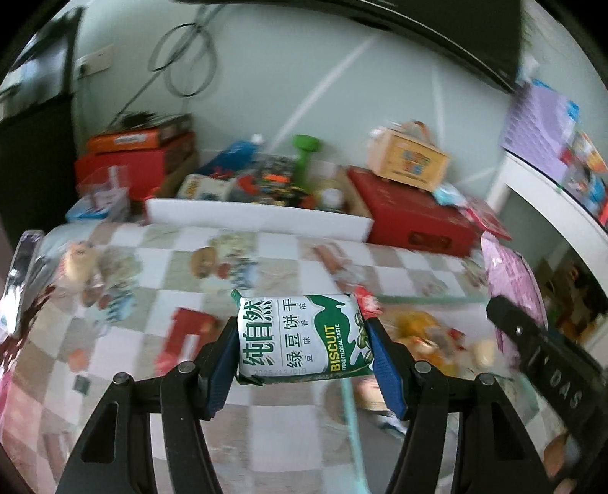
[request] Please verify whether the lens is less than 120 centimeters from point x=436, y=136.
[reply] yes
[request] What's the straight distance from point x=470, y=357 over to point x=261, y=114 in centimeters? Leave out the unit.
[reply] 69.9
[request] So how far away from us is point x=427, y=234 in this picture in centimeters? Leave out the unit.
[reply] 50.7
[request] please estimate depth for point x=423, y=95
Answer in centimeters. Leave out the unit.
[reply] 52.5
